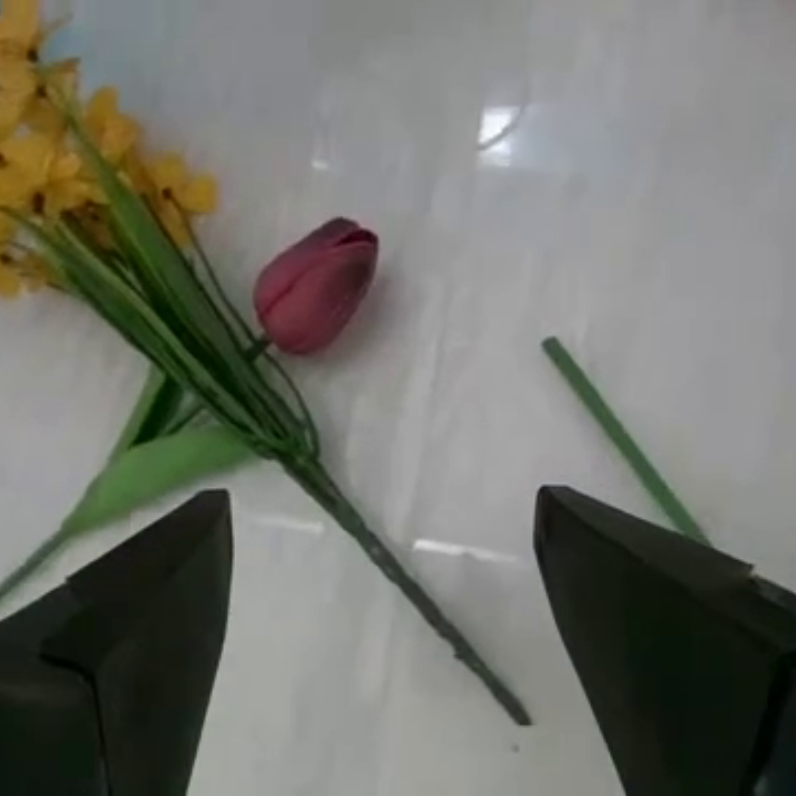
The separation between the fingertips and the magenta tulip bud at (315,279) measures 130 mm.
